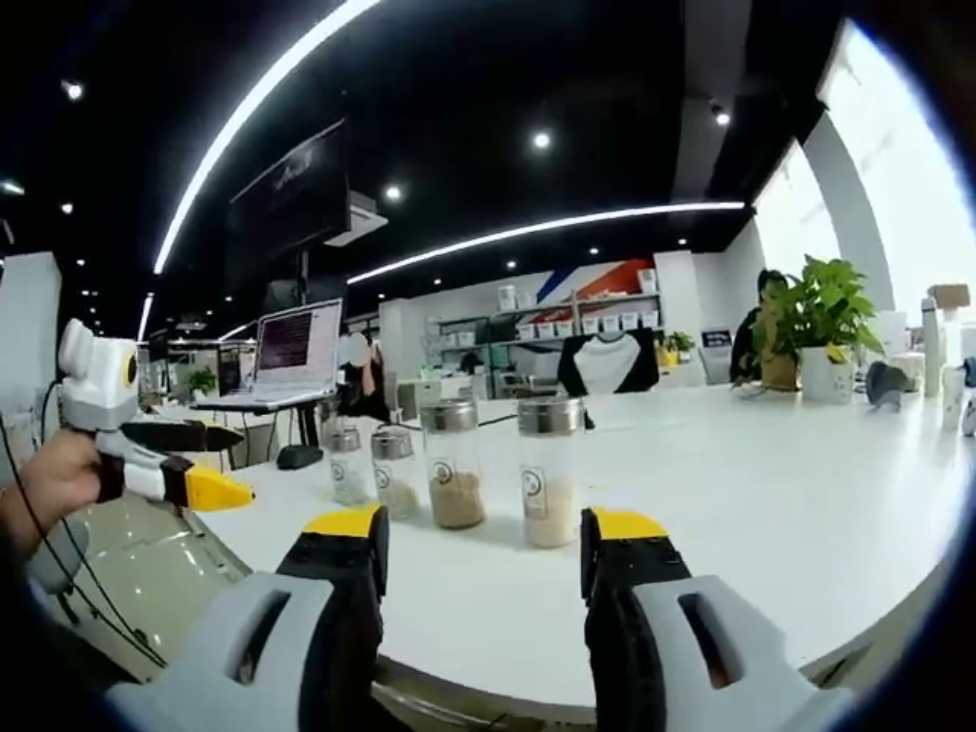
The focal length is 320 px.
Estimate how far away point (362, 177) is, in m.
2.79
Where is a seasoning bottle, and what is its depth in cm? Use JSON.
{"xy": [391, 443], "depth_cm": 31.6}
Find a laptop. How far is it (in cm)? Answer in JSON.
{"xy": [296, 362], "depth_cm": 80.5}
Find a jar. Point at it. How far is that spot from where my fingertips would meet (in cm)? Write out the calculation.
Where the fingertips would meet: at (510, 497), depth ~ 12.8 cm
Jar: at (449, 420), depth ~ 28.5 cm
Forward = object depth - fingertip depth = 28.5 - 12.8 = 15.7 cm
Right of the fingertips ~ -4.2 cm
Down from the fingertips ~ -0.7 cm
Distance = sqrt(forward**2 + right**2 + down**2) = sqrt(15.7**2 + (-4.2)**2 + (-0.7)**2) = 16.3 cm
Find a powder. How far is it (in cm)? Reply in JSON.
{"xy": [455, 496], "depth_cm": 28.2}
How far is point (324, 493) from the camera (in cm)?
37.7
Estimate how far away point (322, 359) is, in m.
0.79
